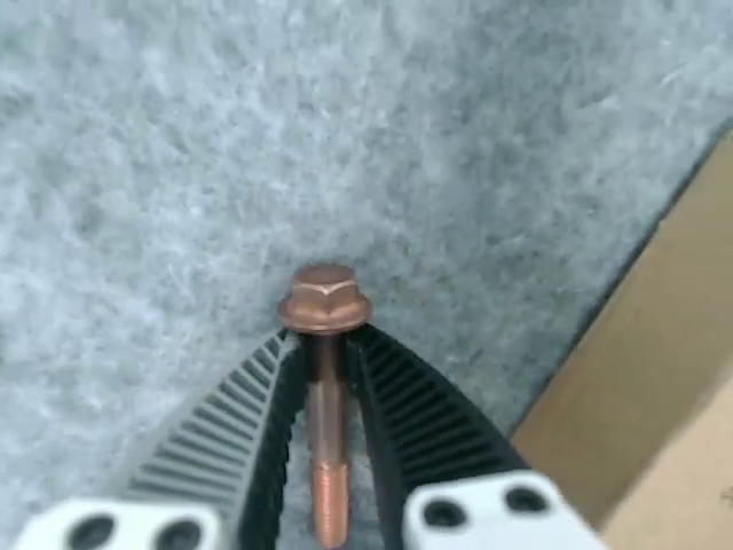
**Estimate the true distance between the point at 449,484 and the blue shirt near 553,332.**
no blue shirt in view

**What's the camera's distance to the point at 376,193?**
~0.121 m

